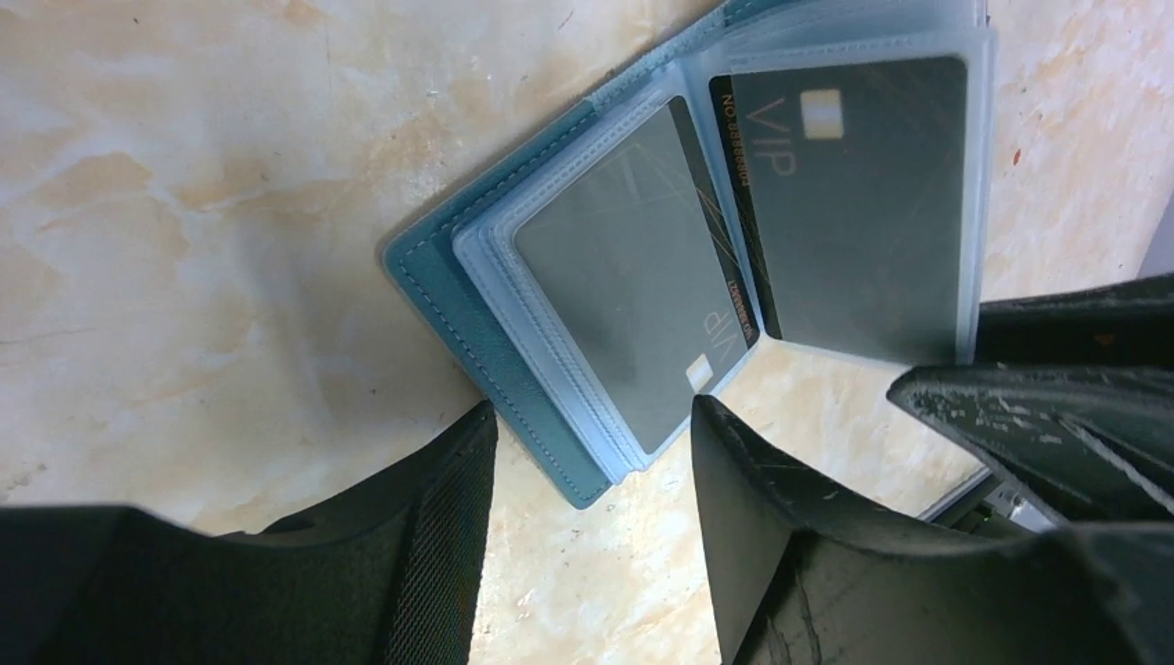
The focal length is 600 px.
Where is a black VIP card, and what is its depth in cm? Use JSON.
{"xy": [849, 130], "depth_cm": 13.4}
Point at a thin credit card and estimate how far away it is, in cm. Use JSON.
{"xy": [625, 250], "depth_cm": 13.8}
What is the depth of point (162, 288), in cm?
10.2
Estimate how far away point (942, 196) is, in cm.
12.8
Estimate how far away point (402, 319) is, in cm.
13.0
